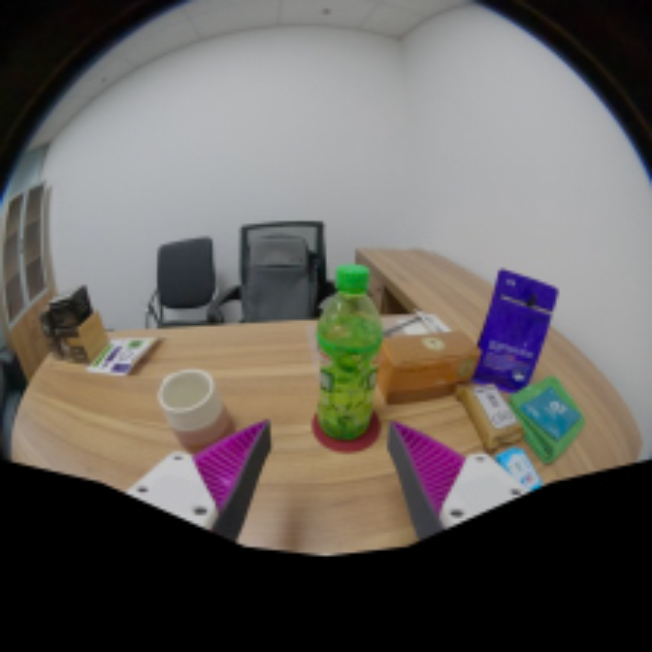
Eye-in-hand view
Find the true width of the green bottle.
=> 50 mm.
